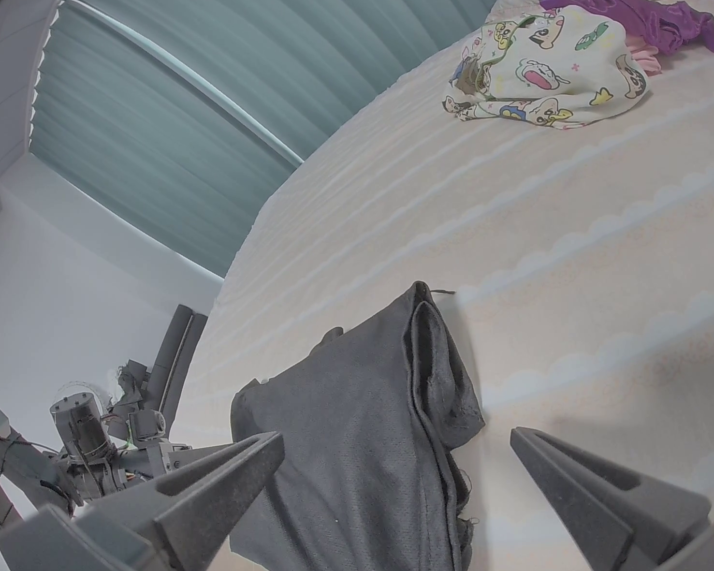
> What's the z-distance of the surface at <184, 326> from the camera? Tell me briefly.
About 204.2 centimetres.
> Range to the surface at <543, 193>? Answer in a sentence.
Its depth is about 16.6 centimetres.
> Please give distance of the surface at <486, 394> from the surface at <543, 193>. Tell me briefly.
16.6 centimetres or so.
